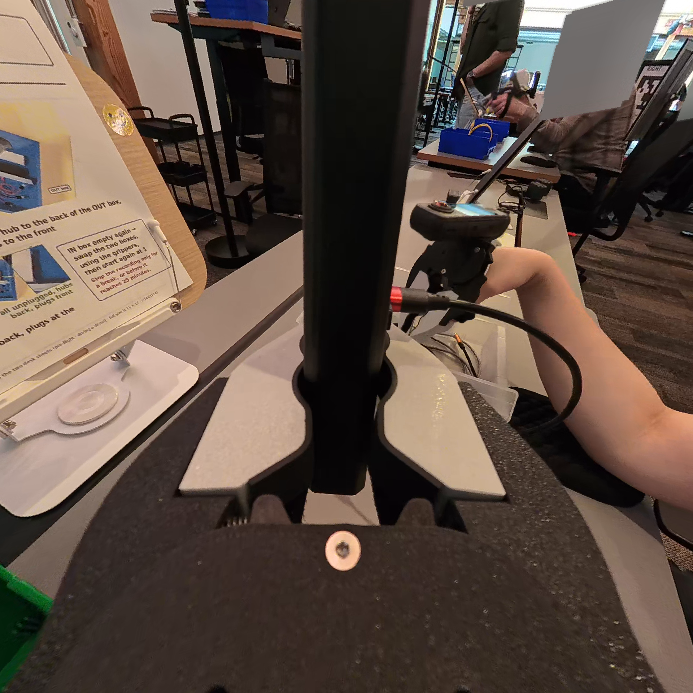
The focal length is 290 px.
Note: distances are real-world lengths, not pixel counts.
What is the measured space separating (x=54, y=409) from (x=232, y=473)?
0.454m

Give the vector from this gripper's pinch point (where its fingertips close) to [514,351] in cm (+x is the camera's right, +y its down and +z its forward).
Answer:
(31.0, 1.7, 39.1)

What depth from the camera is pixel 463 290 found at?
335mm

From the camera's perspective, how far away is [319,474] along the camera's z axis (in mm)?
103

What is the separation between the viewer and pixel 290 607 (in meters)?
0.043

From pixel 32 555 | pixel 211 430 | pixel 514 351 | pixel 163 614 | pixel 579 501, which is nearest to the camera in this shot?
pixel 163 614

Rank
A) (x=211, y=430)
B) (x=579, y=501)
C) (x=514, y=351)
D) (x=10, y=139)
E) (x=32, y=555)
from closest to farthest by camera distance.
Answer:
(x=211, y=430) → (x=10, y=139) → (x=32, y=555) → (x=579, y=501) → (x=514, y=351)

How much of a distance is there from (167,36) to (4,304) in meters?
5.553

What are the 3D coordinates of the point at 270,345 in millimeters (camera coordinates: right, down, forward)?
(-28, 0, 109)

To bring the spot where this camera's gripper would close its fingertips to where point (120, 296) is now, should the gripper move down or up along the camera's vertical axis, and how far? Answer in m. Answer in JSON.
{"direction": "up", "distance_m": 0.042}

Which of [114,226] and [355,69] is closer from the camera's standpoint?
[355,69]

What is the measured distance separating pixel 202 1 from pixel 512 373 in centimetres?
265.1

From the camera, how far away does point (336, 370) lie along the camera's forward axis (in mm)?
83

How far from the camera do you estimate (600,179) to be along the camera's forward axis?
155.1 centimetres

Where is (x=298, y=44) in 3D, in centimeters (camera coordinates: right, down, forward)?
(-34.1, -213.4, 205.5)

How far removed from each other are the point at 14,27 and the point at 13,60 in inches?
0.96

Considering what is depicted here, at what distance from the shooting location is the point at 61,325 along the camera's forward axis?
25.2 centimetres

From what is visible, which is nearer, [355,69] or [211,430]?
[355,69]

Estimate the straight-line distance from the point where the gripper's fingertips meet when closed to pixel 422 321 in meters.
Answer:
0.246

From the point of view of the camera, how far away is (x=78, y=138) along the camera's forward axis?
0.832 ft

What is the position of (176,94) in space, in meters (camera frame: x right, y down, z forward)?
(-2.328, -3.449, 3.978)

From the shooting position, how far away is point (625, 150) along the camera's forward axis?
4.919 feet

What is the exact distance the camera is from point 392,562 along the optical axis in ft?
0.157

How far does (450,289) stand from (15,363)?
41.0 centimetres

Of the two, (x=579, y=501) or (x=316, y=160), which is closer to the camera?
(x=316, y=160)

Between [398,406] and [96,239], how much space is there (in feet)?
1.089

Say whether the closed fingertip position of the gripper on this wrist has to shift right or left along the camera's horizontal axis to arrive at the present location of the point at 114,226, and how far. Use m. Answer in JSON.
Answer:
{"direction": "left", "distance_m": 0.224}
